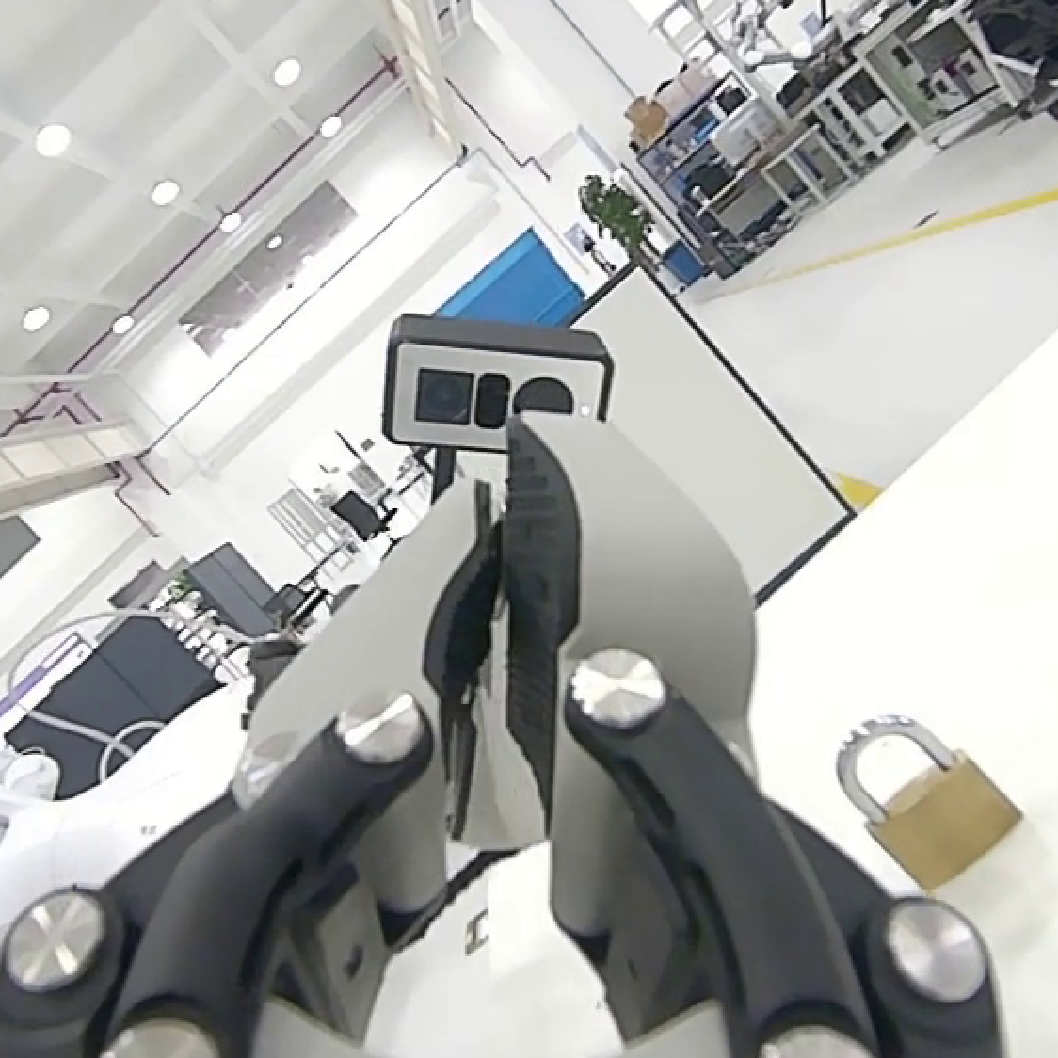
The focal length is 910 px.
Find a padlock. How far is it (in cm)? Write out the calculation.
Location: (951, 816)
Edge pixels: (873, 837), (962, 753)
Size in the image = √((962 − 873)² + (837 − 753)²) = 122 px
Physical size ≈ 4.2 cm
Distance = focal length × physical size ÷ size in the image = 910 × 4.2 ÷ 122 = 31.3 cm
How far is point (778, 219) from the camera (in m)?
6.369
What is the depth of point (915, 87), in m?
5.017
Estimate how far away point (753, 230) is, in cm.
641.0
